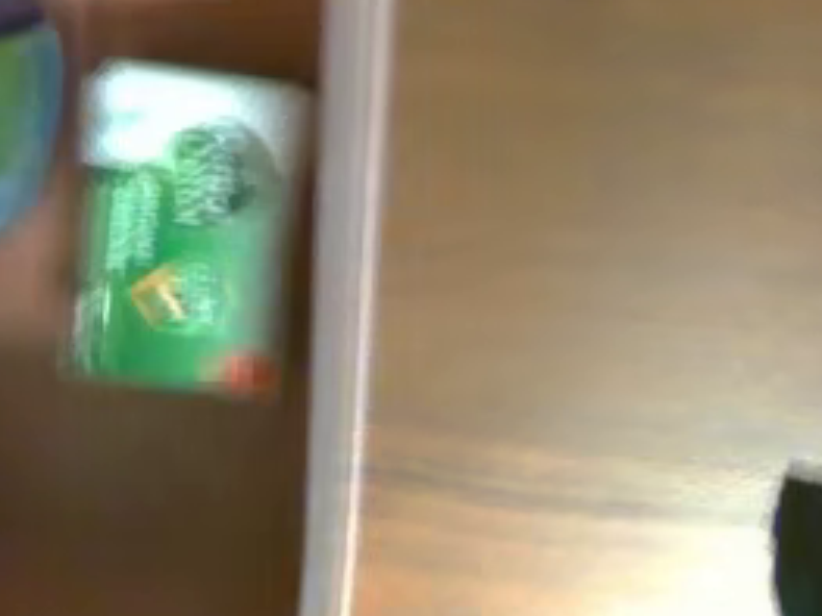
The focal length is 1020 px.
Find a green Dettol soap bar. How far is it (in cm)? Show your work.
Location: (189, 132)
Endpoints: (162, 384), (200, 74)
Apparent size = √((200 - 162)² + (384 - 74)²) = 312 px
Real size ≈ 8.5 cm
Depth = focal length × real size / apparent size = 1020 × 8.5 / 312 = 27.8 cm
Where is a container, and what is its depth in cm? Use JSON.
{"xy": [139, 514], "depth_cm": 30.9}
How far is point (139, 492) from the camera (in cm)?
30.9
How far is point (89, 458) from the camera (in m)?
0.309
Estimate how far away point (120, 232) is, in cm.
27.0
